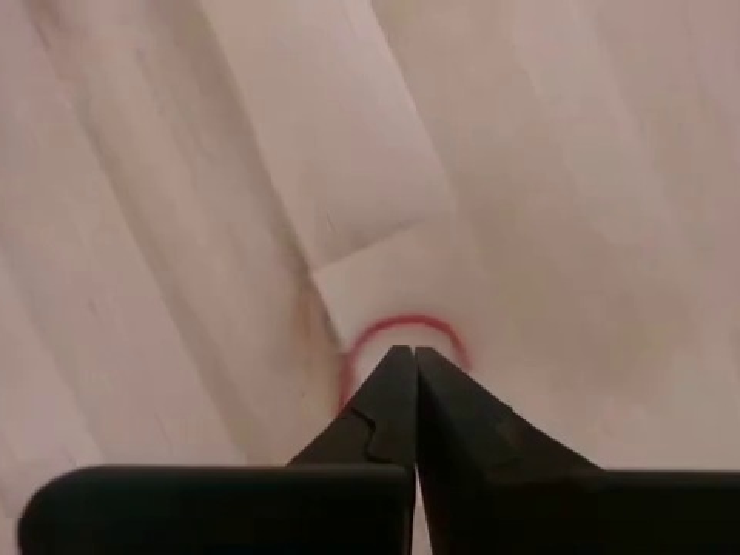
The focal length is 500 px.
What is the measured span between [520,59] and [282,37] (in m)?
0.06

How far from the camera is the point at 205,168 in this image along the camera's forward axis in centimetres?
14.5

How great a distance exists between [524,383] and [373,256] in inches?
2.13

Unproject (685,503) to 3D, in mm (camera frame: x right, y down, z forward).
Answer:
(22, 16, 34)

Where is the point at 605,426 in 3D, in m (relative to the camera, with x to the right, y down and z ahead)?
(0.064, 0.040, 0.134)

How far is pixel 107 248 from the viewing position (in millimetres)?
153

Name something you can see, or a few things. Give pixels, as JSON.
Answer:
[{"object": "thin red rubber band", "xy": [407, 327]}]

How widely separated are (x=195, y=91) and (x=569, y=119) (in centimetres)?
10.2

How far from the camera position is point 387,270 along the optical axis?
5.48 inches

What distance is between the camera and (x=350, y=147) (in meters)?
0.14

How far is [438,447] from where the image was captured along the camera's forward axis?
7.8 centimetres

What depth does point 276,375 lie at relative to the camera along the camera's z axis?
0.490ft

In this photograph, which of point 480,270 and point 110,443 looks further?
point 110,443

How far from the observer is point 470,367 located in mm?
139

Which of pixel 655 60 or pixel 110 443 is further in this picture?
pixel 110 443

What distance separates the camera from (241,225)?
5.71 inches

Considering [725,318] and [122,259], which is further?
[122,259]

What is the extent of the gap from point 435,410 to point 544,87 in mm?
91
